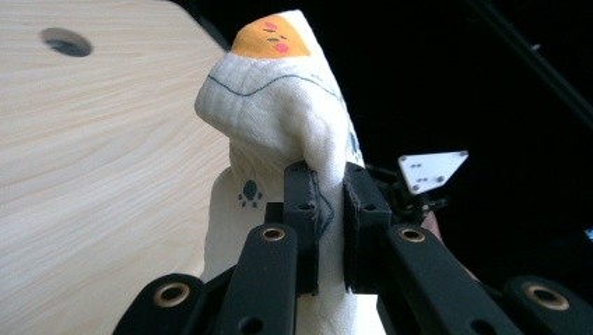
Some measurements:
Input: So how far is the spot at pixel (25,84) from the cloth at (280,126)? [cm]
Output: 33.8 cm
Input: Which is farther from the spot the photo was taken from, the spot at pixel (25,84) or the cloth at (280,126)?
Output: the spot at pixel (25,84)
Input: In this picture, how far from the camera is the spot at pixel (522,247)? [cm]
Output: 116.9 cm
Input: Is it the spot at pixel (372,194) or the spot at pixel (112,279) that's farther from the camera?
Output: the spot at pixel (112,279)
Input: Tell me the distance between the spot at pixel (522,247) and the spot at pixel (355,272). [cm]
Output: 142.0 cm
Input: What is the depth value of the spot at pixel (32,38)? [cm]
Output: 33.4 cm
Input: Ranking the spot at pixel (355,272) and the spot at pixel (31,71) by distance from the camera, which comes out farther?
Output: the spot at pixel (31,71)
